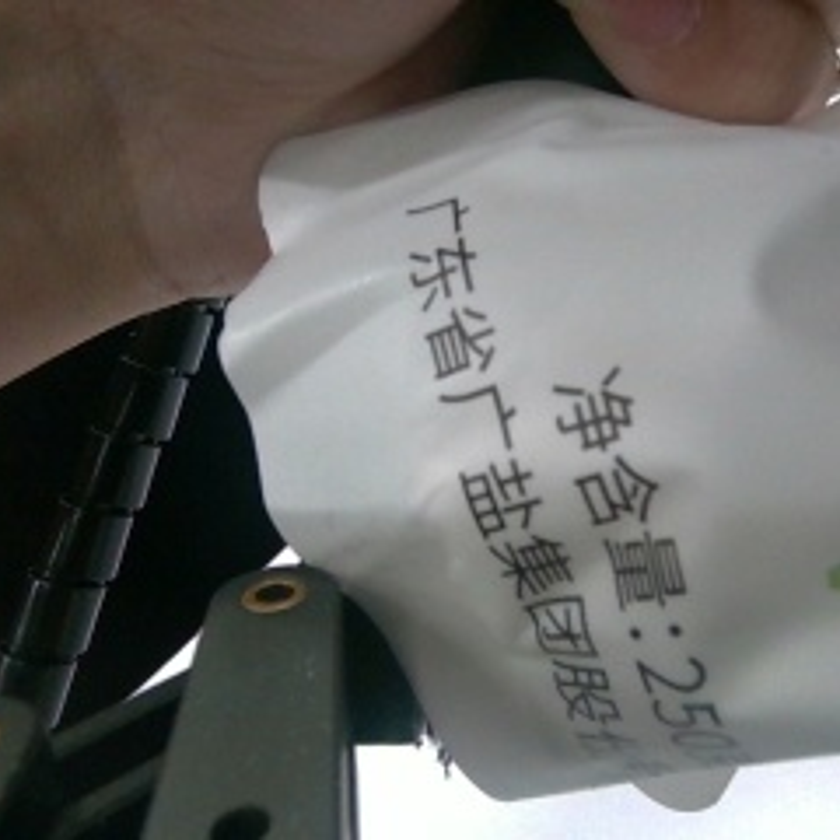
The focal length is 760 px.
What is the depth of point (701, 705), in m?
0.066
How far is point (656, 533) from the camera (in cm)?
6.4
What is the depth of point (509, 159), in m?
0.075
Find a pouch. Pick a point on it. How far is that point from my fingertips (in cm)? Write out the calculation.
Where the fingertips would meet: at (583, 463), depth ≈ 11.2 cm
Pouch: at (694, 474), depth ≈ 6.2 cm
Ahead = object depth - fingertip depth = 6.2 - 11.2 = -5.0 cm
Right of the fingertips ≈ 0.5 cm
Down from the fingertips ≈ -0.2 cm
Distance = √(ahead² + right² + down²) = √((-5.0)² + 0.5² + (-0.2)²) = 5.0 cm
